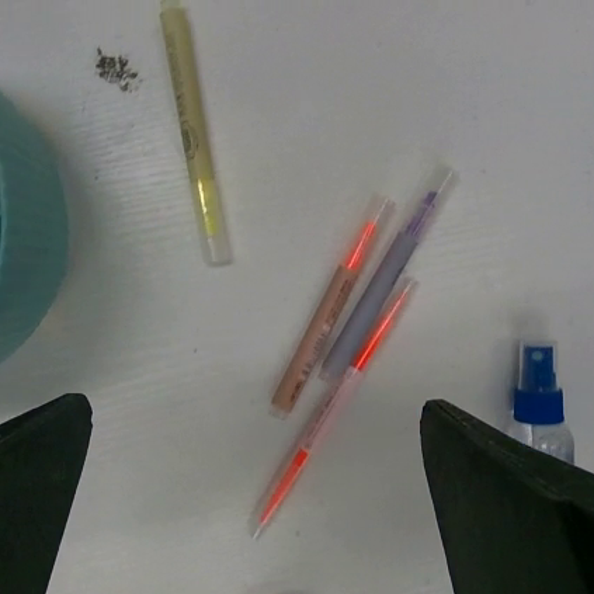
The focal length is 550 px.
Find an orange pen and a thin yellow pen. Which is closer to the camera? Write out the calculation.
Orange pen: at (313, 434), depth ≈ 28.0 cm
Thin yellow pen: at (180, 38), depth ≈ 24.9 cm
Comparison: 24.9 < 28.0
Answer: thin yellow pen
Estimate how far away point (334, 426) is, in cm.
28.1
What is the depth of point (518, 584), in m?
0.089
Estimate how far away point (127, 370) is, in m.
0.270
